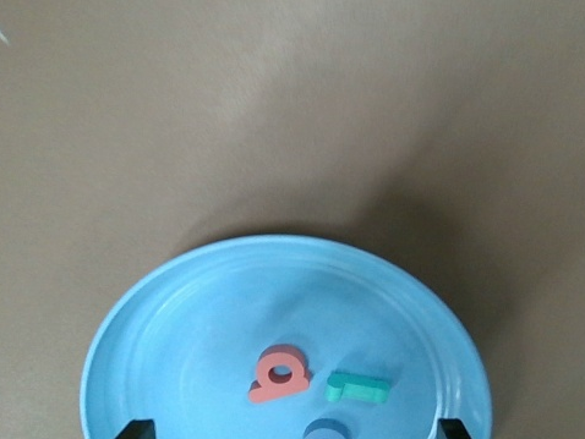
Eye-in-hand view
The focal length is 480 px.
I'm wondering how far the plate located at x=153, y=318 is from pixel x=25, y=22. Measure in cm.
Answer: around 13.9 cm
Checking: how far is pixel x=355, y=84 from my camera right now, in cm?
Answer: around 20.5 cm
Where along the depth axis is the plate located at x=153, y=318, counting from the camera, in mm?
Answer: around 229 mm
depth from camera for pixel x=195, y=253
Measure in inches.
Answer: around 7.9 in
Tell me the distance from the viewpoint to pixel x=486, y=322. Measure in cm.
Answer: around 22.4 cm
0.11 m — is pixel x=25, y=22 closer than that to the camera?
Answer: nope
